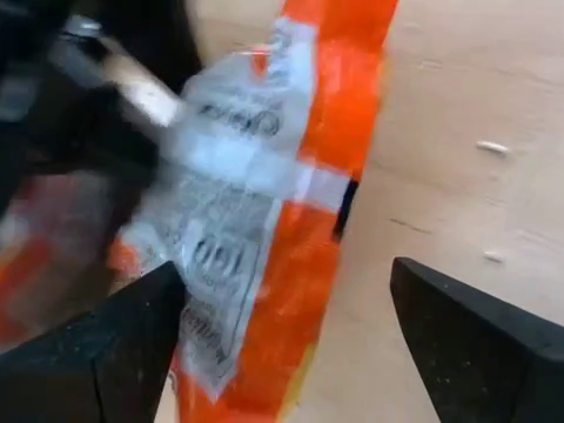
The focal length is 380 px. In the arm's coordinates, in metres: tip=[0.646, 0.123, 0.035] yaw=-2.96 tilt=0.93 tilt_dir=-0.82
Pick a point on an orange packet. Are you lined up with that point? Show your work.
Orange packet: pixel (266, 223)
Going straight down, the gripper lands at: (289, 277)
Gap right in the picture ≈ 0.012 m, ignoring height (the point only appears left of the landing spot because of the viewpoint)
Gap up in the picture ≈ 0.005 m
Picture right, in the arm's axes = (cos(yaw), sin(yaw)) = (cos(-2.96), sin(-2.96)) = (-0.984, -0.181)
Picture up, in the arm's axes = (-sin(yaw), cos(yaw)) = (0.181, -0.984)
Move = gap right · picture right + gap up · picture up = 0.012 · (-0.984, -0.181) + 0.005 · (0.181, -0.984) = (-0.011, -0.007) m
Target = tip + move = (0.646, 0.123) + (-0.011, -0.007) = (0.635, 0.116) m
Distance to move = √((-0.011)² + (-0.007)²) = 0.013 m
Lined up (within 0.02 m)? 0.013 < 0.02, so yes
